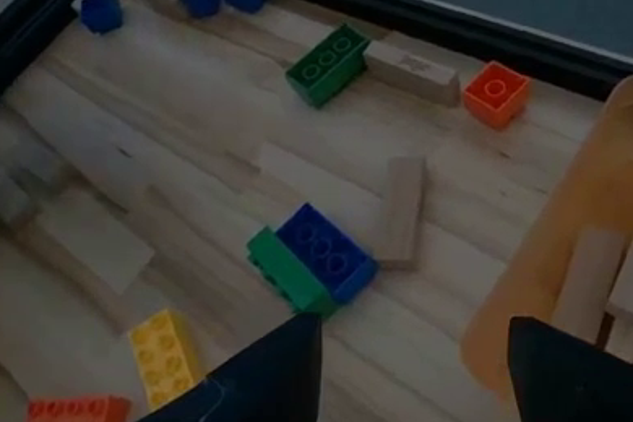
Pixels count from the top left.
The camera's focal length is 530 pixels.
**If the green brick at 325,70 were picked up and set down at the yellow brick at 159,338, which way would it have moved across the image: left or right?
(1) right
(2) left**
2

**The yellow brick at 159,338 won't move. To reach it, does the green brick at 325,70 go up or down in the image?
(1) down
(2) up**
1

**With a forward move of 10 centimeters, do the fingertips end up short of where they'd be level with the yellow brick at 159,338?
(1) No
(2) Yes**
2

